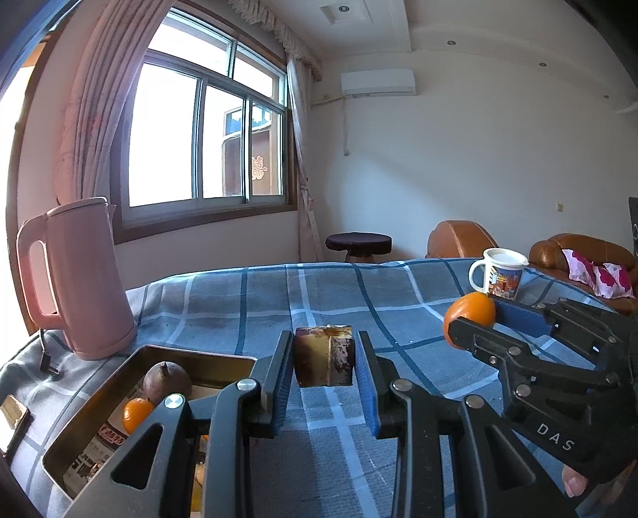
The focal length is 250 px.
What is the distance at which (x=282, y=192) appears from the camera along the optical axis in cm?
230.4

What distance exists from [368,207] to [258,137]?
1.33 metres

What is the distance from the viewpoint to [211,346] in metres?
0.30

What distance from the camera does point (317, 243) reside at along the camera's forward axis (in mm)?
2573

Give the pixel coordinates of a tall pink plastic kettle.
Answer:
[76,279]

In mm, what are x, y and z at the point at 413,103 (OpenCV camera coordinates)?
(963, -1794, 1969)

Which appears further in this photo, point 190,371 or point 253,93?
point 253,93

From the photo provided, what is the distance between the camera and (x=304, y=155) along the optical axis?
2.25m

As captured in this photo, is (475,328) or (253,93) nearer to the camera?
(475,328)

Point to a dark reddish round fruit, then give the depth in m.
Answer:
(166, 379), 0.169 m

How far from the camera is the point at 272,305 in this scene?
385 millimetres

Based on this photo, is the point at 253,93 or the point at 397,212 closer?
the point at 253,93

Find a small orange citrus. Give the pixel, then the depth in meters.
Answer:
(136, 414), 0.131 meters

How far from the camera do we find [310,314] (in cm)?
36.6

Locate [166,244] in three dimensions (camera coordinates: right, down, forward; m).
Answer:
(-0.797, -0.155, 1.081)

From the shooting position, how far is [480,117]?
1.75m

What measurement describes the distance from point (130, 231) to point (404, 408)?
48.00 inches

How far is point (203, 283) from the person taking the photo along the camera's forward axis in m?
0.40

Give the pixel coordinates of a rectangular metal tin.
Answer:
[100,403]

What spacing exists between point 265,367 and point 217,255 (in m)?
1.53

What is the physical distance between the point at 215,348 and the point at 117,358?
0.515 ft
